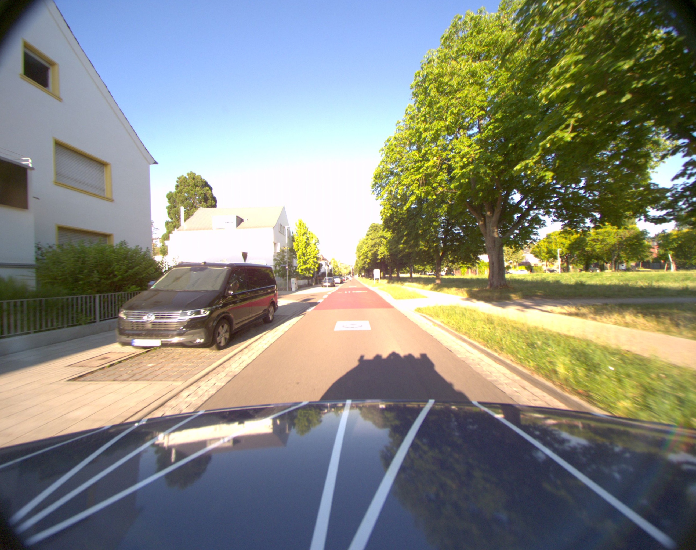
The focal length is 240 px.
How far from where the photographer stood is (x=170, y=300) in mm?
4939

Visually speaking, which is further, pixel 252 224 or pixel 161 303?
pixel 252 224

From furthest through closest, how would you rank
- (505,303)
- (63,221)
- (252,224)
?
(252,224) → (505,303) → (63,221)

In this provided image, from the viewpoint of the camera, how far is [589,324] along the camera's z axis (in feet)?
22.3

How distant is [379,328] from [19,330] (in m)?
8.60

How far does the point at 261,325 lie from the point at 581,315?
10627 millimetres

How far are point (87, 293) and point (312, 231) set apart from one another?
33.9m

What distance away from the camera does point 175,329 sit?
4441 mm

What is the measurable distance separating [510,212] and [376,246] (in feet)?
94.0

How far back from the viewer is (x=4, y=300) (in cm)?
498

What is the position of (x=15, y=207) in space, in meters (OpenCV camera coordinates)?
(-8.80, -1.85, 6.44)

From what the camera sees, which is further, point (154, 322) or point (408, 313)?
point (408, 313)

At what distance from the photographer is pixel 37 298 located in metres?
5.67

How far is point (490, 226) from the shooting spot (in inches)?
555

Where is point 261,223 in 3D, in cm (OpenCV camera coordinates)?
(-1134, -702, 3151)

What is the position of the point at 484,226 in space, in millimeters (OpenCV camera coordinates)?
(8115, -3081, 14679)

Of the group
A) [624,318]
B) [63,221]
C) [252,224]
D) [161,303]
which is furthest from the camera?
[252,224]

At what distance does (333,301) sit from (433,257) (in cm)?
1236

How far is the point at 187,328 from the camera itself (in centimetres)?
452

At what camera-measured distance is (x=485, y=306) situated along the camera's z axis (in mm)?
11883

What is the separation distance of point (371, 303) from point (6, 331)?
1328cm

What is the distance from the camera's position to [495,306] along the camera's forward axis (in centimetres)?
1159

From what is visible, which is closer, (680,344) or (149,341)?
(149,341)
